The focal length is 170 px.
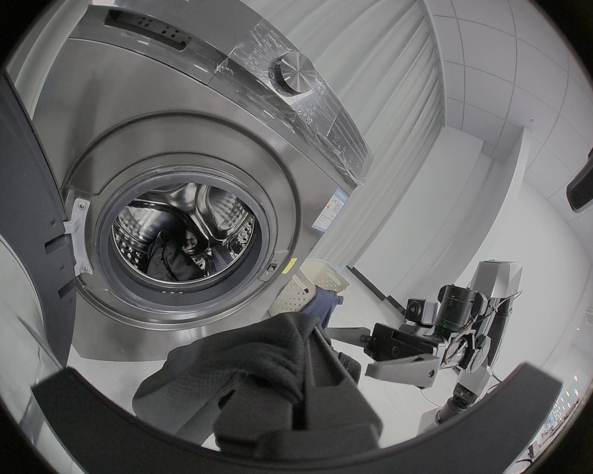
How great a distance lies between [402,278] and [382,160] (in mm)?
1739

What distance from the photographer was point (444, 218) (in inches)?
71.35

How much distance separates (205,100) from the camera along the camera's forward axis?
0.140 metres

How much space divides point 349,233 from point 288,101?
1.746 m

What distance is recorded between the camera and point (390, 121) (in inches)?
42.15

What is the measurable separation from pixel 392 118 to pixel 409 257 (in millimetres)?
1797

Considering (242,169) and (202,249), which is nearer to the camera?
(242,169)

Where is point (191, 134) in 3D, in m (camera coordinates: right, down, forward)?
(-0.128, -0.125, 0.162)

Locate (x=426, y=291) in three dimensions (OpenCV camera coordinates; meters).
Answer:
(1.887, 0.784, 1.961)

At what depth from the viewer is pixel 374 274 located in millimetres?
2320

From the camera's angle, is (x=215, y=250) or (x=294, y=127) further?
(x=215, y=250)

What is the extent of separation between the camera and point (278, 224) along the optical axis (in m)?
0.340

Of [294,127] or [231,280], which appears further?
[231,280]

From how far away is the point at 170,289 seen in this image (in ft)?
1.090

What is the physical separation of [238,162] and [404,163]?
6.708 ft

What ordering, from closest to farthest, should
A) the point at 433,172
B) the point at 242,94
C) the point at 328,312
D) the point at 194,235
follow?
1. the point at 242,94
2. the point at 194,235
3. the point at 328,312
4. the point at 433,172

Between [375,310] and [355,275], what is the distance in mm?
770

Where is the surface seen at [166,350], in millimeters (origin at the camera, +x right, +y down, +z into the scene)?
(-382, 336, 349)

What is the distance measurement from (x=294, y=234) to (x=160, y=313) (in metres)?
0.356

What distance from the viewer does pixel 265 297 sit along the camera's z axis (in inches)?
18.33

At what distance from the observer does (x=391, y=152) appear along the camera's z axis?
4.340 feet

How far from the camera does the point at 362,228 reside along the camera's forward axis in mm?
1935

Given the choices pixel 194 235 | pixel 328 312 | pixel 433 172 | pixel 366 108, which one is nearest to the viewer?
pixel 194 235
